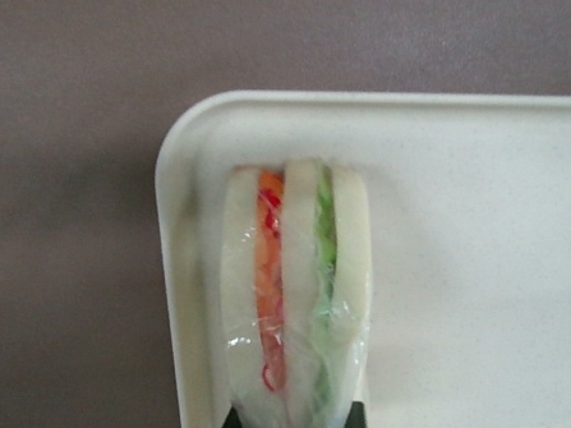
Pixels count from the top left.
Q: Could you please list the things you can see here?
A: A sandwich, a white tray, a brownish surface and dark gripper tips.
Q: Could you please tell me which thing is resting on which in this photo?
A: The sandwich is resting on the white tray.
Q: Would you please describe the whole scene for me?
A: A sandwich with pale bread and orange-red and green fillings lies on a white tray with rounded corners. The tray sits on a plain brownish surface. Two dark tips, probably the gripper's, show at the bottom edge of the photo.
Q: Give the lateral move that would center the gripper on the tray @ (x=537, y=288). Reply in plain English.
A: 9.7 cm right or so.
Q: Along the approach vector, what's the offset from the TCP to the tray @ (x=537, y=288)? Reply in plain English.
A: Approximately 5.1 cm.
